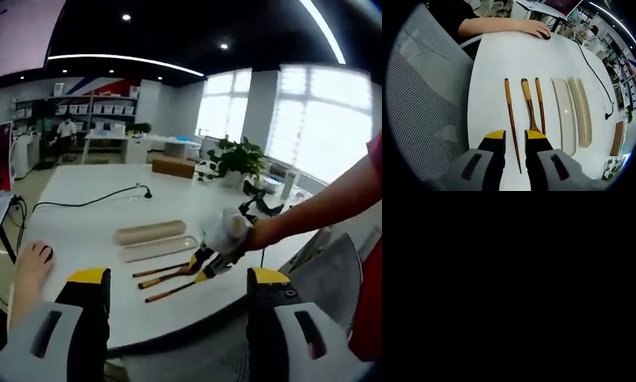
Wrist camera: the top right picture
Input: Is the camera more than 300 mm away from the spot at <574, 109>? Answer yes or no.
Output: No
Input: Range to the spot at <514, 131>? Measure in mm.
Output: 162 mm
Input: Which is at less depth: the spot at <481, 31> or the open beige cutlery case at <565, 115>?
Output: The open beige cutlery case at <565, 115>
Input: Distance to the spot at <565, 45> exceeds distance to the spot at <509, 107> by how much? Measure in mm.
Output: 153 mm
